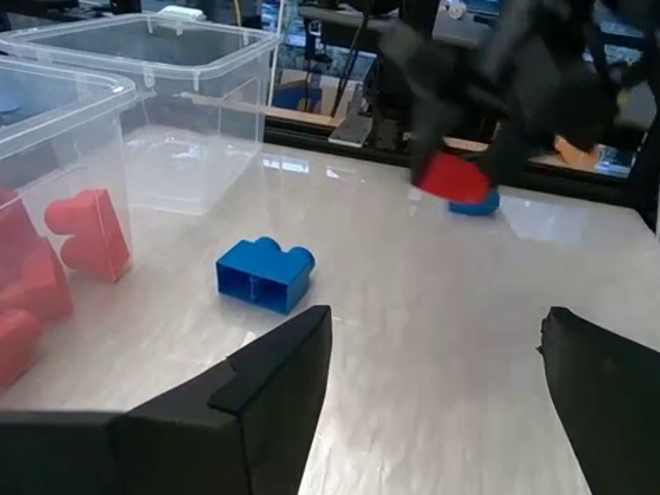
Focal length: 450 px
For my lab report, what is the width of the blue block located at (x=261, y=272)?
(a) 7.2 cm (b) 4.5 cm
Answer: a
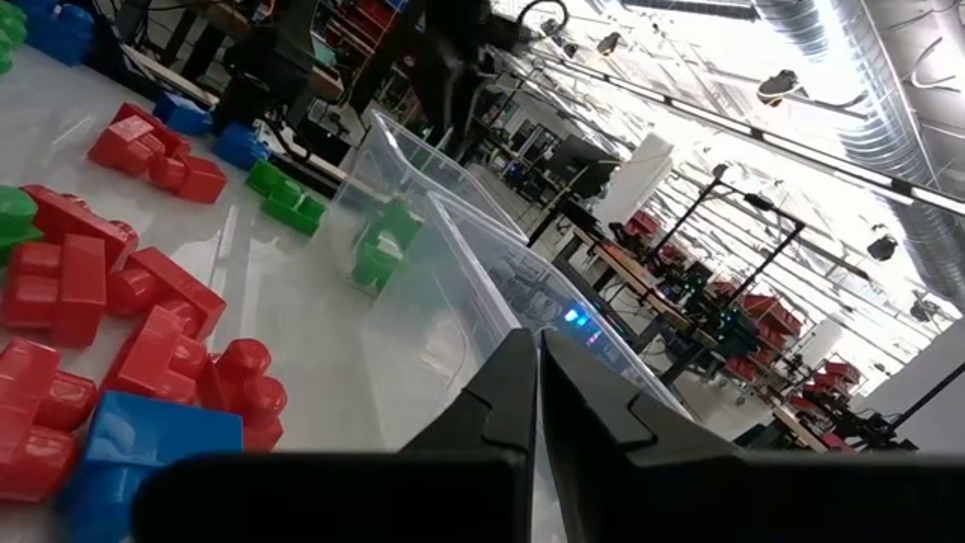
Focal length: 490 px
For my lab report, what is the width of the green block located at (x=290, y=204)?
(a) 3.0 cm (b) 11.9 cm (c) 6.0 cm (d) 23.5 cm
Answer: c
